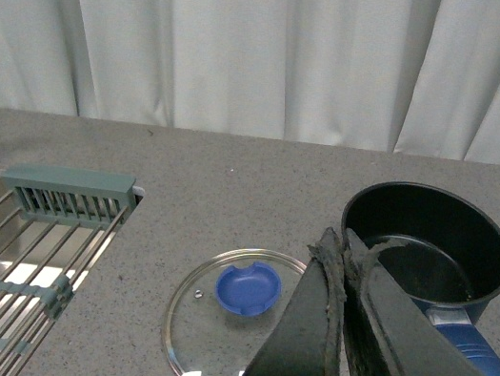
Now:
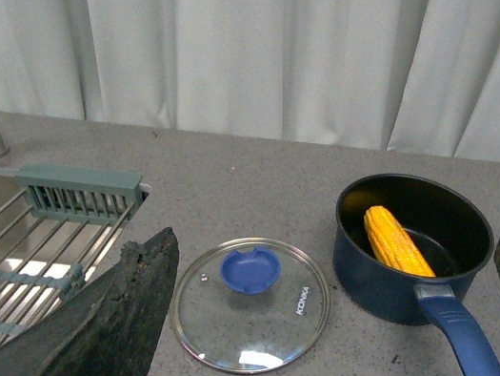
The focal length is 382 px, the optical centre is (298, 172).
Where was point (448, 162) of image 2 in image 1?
[458, 166]
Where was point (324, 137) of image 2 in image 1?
[327, 138]
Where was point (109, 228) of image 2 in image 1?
[101, 232]
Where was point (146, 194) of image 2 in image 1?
[139, 197]
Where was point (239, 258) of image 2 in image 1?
[236, 274]
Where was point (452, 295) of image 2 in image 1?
[469, 322]
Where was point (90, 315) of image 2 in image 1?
on the gripper
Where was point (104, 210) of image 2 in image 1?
[95, 213]
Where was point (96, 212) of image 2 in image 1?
[87, 215]
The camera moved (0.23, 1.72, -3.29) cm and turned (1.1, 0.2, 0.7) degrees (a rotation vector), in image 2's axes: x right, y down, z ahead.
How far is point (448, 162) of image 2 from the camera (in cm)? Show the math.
Match in image 1: (458, 166)
Lens distortion: small
Without the rotation = (458, 166) rotated by (-1.1, -0.2, -0.7) degrees = (456, 171)
Parallax in y = 171 - 162 = 9 px, too small to triangulate
Depth by eye: about 69.3 cm
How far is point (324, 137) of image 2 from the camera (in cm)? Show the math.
Match in image 1: (327, 138)
Lens distortion: small
Without the rotation = (327, 138) rotated by (-1.1, -0.2, -0.7) degrees = (325, 145)
Parallax in y = 145 - 137 = 8 px, too small to triangulate
Depth by eye: about 71.8 cm
